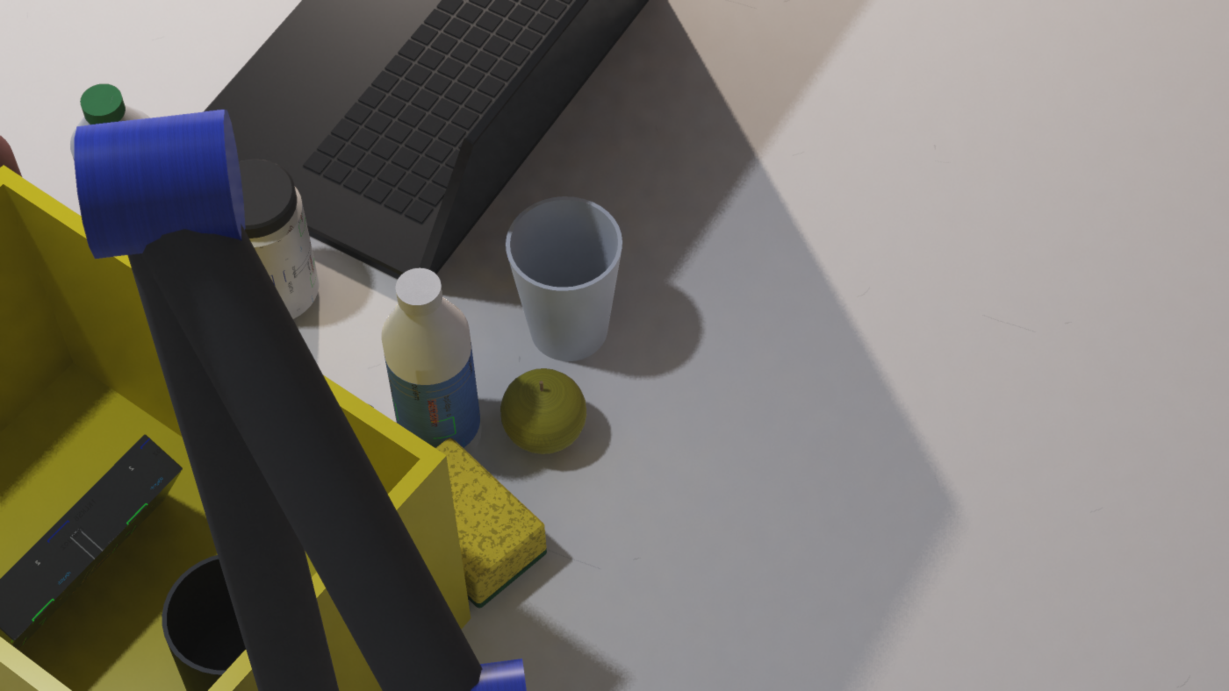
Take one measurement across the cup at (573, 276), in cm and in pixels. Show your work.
Actual size ≈ 12.1 cm
Endpoints: (550, 198), (595, 351)
Size in the image = √((595 − 550)² + (351 − 198)²) = 159 px
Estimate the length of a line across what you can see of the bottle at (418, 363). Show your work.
Actual size ≈ 5.9 cm
Endpoints: (386, 368), (472, 357)
Size in the image = √((472 − 386)² + (368 − 357)²) = 87 px
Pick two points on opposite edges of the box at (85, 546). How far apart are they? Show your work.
Actual size ≈ 4.0 cm
Endpoints: (58, 520), (102, 562)
Size in the image = √((102 − 58)² + (562 − 520)²) = 61 px
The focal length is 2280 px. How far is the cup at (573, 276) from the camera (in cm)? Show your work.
Depth = focal length × actual size / size in the image = 2280 × 12.1 / 159 = 173.5 cm
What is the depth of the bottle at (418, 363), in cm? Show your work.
Depth = focal length × actual size / size in the image = 2280 × 5.9 / 87 = 154.6 cm
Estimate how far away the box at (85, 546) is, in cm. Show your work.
Depth = focal length × actual size / size in the image = 2280 × 4.0 / 61 = 149.5 cm
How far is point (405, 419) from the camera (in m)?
1.599
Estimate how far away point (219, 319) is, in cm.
89.4
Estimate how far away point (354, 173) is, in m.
1.772
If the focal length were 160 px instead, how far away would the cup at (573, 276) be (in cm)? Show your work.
Depth = focal length × actual size / size in the image = 160 × 12.1 / 159 = 12.2 cm
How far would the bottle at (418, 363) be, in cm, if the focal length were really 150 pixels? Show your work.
Depth = focal length × actual size / size in the image = 150 × 5.9 / 87 = 10.2 cm
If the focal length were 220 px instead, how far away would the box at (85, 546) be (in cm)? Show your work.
Depth = focal length × actual size / size in the image = 220 × 4.0 / 61 = 14.4 cm
